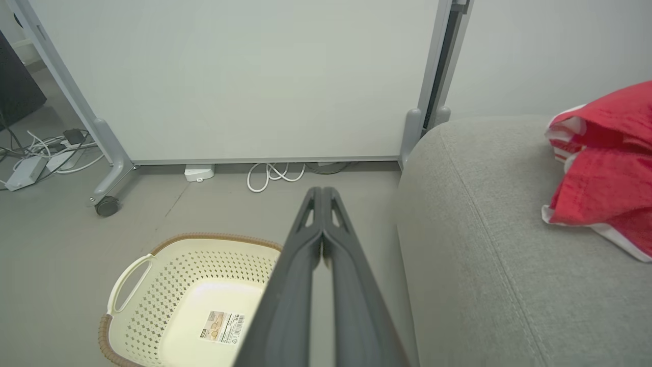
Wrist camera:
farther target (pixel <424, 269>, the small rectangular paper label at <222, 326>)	the small rectangular paper label at <222, 326>
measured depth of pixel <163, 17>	56cm
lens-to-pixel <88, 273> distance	61cm
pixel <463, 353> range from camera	23cm
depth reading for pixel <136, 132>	77cm
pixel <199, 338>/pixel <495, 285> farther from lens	pixel <199, 338>
